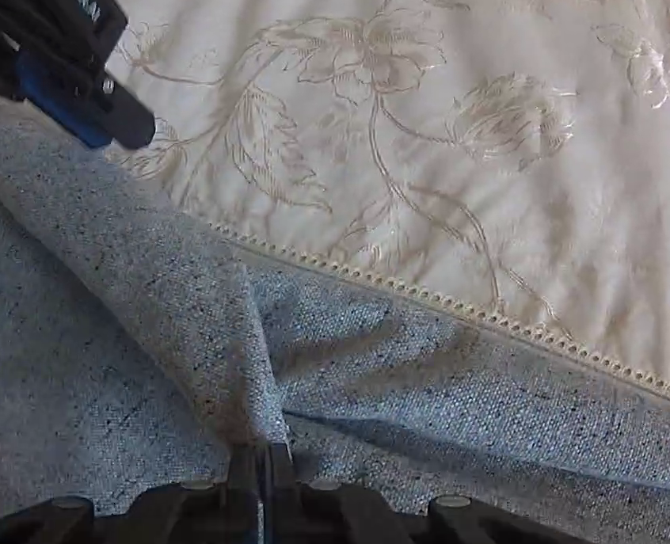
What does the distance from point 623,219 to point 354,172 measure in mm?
116

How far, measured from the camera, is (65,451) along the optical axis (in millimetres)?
167

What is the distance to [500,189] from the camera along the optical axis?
23.4 centimetres

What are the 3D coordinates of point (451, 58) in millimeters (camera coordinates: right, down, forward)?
(60, -106, 276)

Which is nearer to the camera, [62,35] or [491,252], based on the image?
[62,35]

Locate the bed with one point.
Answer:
[522, 58]

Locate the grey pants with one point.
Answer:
[55, 335]

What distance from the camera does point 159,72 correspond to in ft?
0.973

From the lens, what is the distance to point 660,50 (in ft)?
0.910

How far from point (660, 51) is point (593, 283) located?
0.548ft

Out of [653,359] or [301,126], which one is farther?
[301,126]

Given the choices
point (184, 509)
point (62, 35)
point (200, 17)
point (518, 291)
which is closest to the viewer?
point (184, 509)

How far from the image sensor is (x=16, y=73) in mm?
181

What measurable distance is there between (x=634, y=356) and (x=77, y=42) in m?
0.221

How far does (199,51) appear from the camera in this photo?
0.991 ft

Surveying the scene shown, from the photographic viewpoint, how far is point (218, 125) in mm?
268

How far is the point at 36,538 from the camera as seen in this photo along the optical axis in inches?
2.62

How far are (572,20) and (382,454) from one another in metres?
0.263

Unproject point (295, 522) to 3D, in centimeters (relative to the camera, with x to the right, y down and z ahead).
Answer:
(-0.6, 4.2, 9.2)
